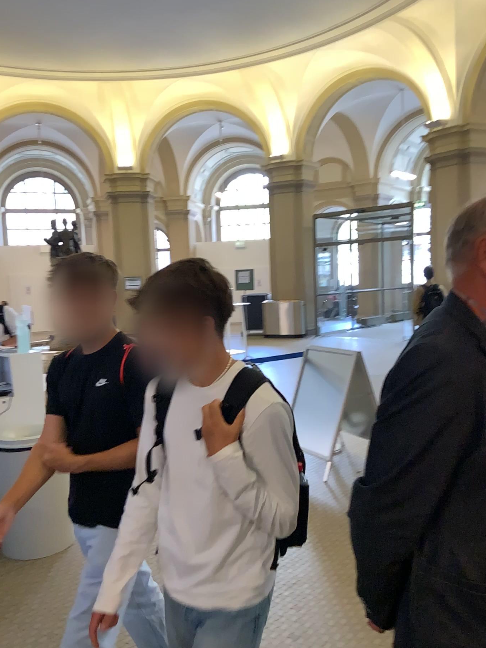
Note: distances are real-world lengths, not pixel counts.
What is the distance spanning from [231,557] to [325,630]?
4.91ft

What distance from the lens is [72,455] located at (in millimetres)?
1807

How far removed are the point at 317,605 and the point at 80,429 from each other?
162 cm

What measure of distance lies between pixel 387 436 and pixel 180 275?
0.59m

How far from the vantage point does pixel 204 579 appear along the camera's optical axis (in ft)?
4.69

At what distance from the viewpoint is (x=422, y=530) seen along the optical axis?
42.0 inches

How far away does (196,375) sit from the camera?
1.46m

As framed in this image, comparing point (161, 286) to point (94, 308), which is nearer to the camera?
point (161, 286)

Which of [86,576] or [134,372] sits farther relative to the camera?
[86,576]

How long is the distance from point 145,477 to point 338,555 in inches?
78.9

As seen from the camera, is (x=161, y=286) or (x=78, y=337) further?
(x=78, y=337)

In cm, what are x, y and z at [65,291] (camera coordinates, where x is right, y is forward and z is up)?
(-56, 179, 10)

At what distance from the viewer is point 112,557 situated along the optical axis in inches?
61.3

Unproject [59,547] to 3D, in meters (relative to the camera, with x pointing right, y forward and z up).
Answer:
(-1.12, 3.49, -1.36)

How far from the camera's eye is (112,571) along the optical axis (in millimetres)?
1519

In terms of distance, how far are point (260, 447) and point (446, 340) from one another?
1.71 ft

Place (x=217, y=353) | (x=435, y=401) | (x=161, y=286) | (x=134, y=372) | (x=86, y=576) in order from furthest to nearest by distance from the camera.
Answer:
(x=86, y=576), (x=134, y=372), (x=217, y=353), (x=161, y=286), (x=435, y=401)

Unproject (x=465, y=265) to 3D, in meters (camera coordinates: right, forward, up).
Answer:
(0.44, 1.13, 0.12)

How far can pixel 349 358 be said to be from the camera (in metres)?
4.74

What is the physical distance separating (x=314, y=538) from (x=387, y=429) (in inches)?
106

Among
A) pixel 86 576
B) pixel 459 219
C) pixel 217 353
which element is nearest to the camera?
pixel 459 219

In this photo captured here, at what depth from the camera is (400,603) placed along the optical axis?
1.12 m

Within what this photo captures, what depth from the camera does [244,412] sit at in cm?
135
